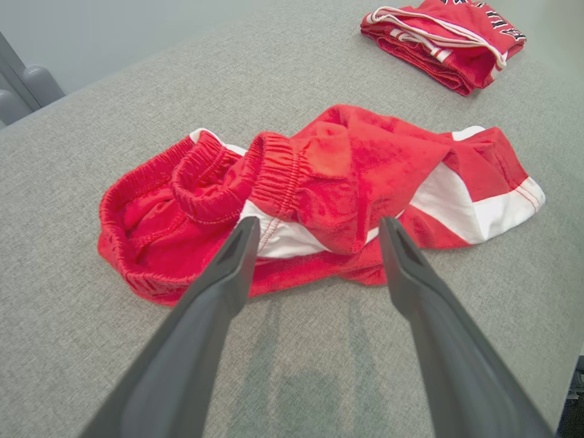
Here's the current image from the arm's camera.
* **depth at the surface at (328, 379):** 6.7 in
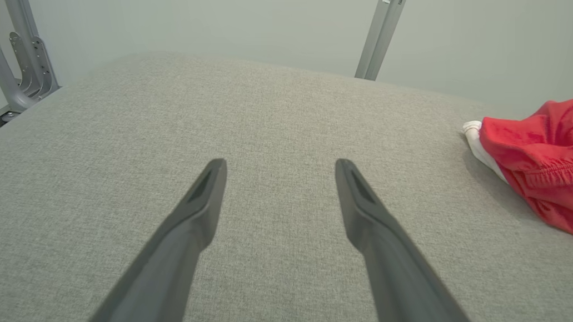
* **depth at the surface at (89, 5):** 27.7 in
